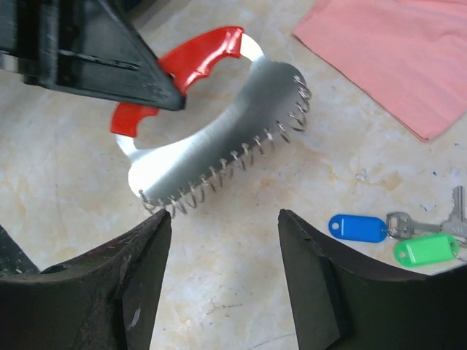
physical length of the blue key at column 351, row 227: 1.9 inches
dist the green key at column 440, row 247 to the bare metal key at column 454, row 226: 1.0 inches
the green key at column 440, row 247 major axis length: 1.9 inches
